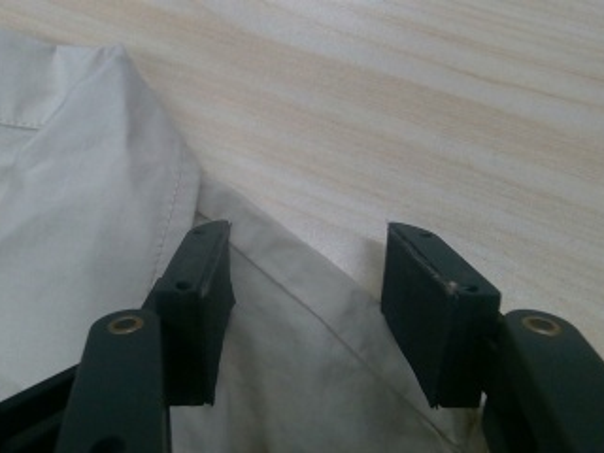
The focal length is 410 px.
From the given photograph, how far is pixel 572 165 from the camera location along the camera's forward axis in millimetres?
128

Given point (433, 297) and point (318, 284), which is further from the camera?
point (318, 284)

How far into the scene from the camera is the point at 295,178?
0.392 ft

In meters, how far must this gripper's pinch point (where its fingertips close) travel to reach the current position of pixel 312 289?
0.011

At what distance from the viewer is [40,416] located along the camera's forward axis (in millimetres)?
58

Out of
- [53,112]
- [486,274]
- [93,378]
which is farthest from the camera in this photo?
[486,274]

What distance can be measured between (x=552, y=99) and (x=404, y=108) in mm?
46

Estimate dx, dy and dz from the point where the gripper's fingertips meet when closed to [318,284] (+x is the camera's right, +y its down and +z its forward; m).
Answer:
(0.004, 0.009, 0.000)

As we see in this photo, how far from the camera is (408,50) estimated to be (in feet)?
0.437

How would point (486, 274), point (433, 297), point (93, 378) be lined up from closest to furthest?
1. point (93, 378)
2. point (433, 297)
3. point (486, 274)

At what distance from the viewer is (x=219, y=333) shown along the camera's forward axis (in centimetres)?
7.8

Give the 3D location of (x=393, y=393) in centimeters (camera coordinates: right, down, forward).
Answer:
(2.0, 3.7, 9.3)

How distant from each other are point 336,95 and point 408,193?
3.7 cm

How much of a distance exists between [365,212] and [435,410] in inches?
2.10

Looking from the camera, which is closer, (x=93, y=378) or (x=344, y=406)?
(x=93, y=378)

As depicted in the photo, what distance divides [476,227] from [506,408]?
2.47 inches

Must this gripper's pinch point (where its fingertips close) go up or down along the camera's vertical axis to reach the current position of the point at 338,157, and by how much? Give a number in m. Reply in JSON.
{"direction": "up", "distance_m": 0.027}

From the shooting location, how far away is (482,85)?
0.433 feet

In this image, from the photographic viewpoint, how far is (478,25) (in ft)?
0.452

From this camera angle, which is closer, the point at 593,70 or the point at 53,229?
the point at 53,229

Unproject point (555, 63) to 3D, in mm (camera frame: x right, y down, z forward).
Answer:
(80, -52, 136)

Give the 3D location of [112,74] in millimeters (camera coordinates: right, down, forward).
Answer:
(-46, -37, 96)

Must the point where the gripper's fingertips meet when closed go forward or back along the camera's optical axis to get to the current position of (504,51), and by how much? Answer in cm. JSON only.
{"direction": "forward", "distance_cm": 2.3}

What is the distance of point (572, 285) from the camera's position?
0.390 feet

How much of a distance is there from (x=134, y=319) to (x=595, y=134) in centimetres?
14.0

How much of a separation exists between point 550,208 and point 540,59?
50 mm

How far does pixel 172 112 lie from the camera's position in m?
0.121
